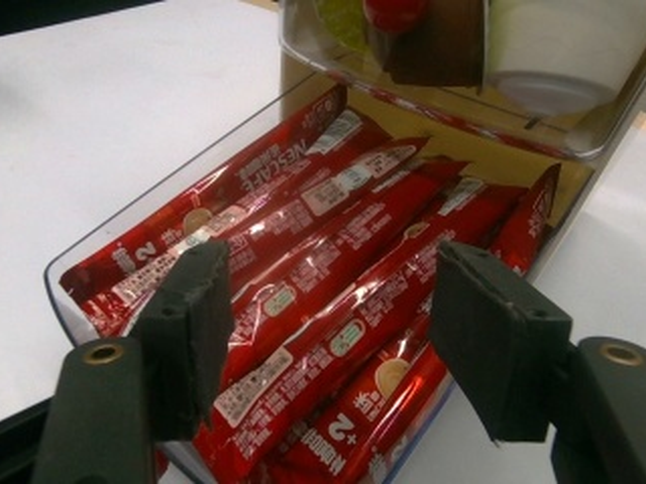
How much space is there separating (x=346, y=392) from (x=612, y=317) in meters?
0.164

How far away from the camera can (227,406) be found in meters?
0.121

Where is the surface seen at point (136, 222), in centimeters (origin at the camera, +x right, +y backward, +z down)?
(-6.6, -15.2, -0.7)

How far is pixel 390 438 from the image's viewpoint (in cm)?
11.7

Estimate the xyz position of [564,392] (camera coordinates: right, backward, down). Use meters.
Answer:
(0.037, -0.069, 0.023)

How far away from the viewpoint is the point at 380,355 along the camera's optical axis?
139mm

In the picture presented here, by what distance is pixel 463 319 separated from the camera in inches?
3.46

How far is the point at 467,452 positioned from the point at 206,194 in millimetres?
139

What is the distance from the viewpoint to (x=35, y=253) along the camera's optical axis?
0.221 m

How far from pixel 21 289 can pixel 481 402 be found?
21.4cm

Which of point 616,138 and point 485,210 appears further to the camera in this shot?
point 485,210

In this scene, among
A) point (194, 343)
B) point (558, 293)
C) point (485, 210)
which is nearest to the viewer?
point (194, 343)

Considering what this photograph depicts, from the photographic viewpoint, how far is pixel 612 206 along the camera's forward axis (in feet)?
0.964

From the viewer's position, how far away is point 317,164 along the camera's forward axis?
0.597 ft

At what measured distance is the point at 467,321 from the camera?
86mm

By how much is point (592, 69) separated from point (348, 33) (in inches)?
3.15

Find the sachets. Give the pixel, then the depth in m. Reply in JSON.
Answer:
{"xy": [340, 273], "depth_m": 0.153}

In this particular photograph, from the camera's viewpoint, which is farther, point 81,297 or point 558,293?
point 558,293
